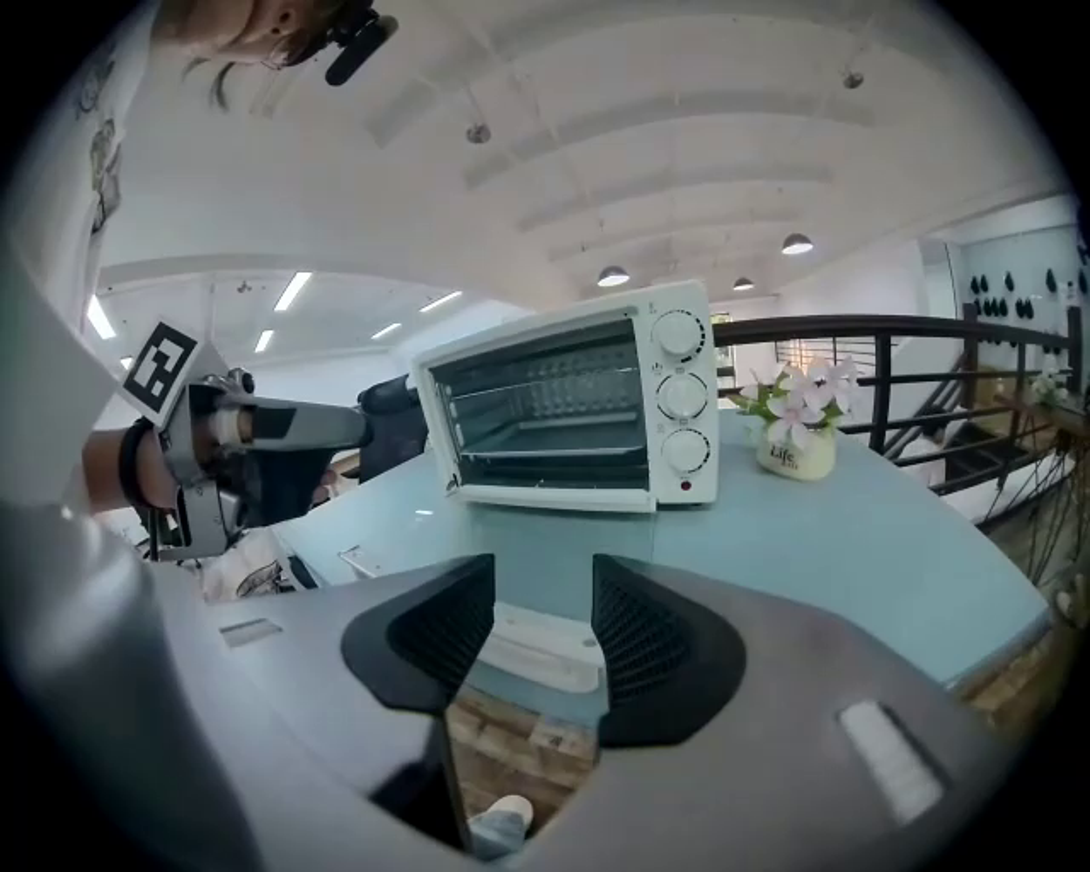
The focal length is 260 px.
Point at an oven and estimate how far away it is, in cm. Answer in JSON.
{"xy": [571, 401], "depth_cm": 57.0}
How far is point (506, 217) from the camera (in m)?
3.215
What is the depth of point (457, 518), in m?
0.401
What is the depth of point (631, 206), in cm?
316.0
